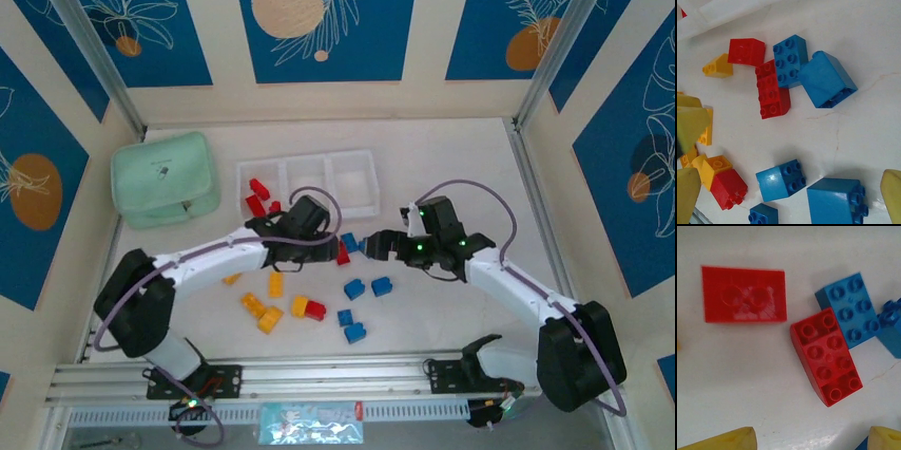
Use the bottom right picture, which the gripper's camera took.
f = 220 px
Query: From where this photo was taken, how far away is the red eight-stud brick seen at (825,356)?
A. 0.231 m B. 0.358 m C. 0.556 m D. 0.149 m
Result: D
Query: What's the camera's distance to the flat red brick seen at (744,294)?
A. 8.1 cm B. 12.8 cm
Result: B
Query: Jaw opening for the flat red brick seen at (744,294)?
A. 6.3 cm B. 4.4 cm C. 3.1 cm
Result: C
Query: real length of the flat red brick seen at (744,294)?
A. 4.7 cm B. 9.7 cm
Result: A
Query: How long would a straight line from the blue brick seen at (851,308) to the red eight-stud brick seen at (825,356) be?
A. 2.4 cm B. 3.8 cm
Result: B
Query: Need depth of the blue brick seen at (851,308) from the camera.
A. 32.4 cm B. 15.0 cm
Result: B
